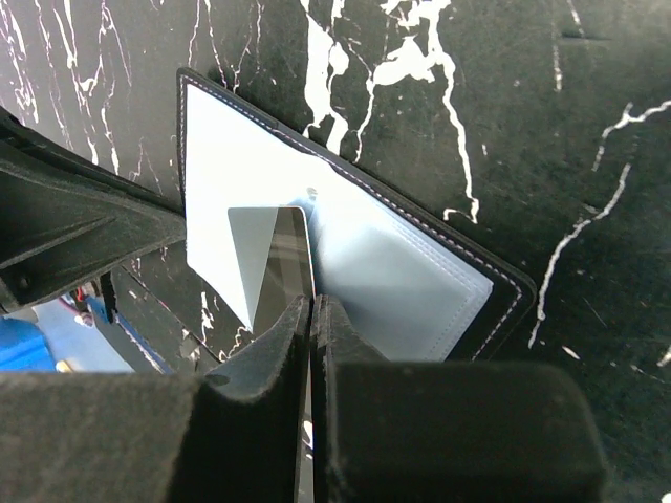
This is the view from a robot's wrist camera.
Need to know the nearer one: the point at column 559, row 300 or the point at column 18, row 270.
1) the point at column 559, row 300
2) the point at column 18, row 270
1
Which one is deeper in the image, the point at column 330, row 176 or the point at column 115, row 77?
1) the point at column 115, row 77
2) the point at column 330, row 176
1
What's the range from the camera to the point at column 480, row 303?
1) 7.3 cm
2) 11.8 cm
2
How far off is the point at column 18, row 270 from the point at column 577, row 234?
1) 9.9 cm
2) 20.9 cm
2
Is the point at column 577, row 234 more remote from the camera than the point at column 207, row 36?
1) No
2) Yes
1
